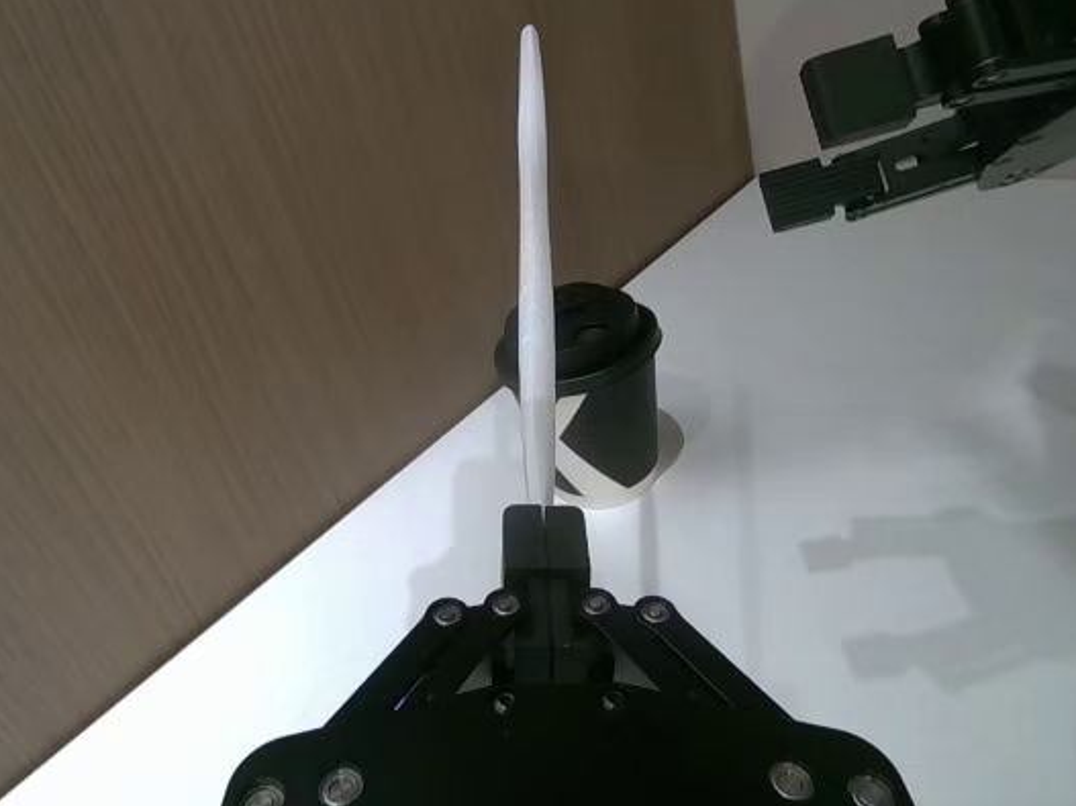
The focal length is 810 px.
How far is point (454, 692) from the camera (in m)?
0.140
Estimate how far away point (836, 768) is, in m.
0.109
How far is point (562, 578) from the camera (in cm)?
16.0
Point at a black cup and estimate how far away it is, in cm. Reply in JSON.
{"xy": [607, 335], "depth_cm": 40.6}
